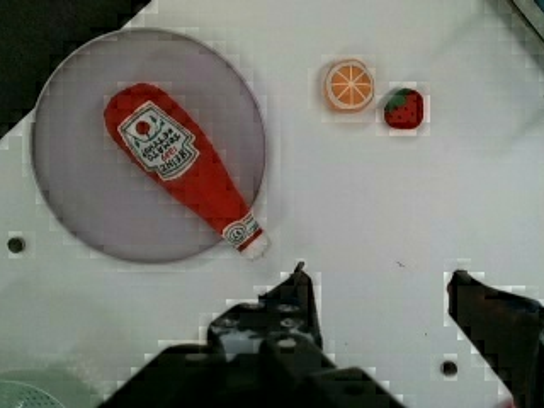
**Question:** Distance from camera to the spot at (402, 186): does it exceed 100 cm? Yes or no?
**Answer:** no

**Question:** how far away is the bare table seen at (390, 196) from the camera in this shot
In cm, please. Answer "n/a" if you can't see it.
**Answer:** approximately 55.9 cm

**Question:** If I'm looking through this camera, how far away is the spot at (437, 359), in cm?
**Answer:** approximately 56.1 cm

